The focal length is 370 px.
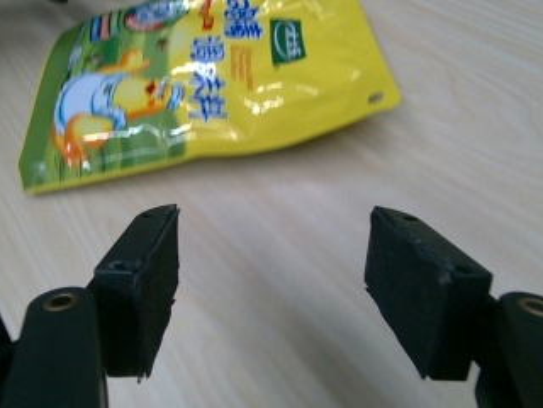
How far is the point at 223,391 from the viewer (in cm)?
14.3

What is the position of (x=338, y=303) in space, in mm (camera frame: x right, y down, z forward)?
(27, 41, 155)

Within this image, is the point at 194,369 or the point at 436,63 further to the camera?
the point at 436,63

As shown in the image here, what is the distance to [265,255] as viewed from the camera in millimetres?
167

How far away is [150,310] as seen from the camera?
73 mm

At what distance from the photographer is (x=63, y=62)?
0.22 m

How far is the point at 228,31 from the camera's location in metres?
0.21

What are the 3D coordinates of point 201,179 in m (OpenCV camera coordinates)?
(-0.037, -0.013, 0.190)

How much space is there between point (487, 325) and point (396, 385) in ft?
0.27

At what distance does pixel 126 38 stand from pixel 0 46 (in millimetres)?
140

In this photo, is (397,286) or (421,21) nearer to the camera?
(397,286)

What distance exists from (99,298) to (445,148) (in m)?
0.17

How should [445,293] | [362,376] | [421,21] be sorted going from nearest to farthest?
[445,293] < [362,376] < [421,21]

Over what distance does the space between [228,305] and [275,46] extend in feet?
0.47

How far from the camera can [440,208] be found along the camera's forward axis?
169mm

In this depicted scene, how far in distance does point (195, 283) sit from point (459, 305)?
0.12 m

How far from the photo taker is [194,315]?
0.520 ft

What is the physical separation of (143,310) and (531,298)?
0.07m

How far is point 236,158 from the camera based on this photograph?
19.4 centimetres

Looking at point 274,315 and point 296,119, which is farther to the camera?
point 296,119

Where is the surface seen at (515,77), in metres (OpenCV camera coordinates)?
(0.122, -0.064, 0.197)

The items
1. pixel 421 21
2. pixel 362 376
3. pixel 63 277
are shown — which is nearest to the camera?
pixel 362 376

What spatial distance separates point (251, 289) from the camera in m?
0.16
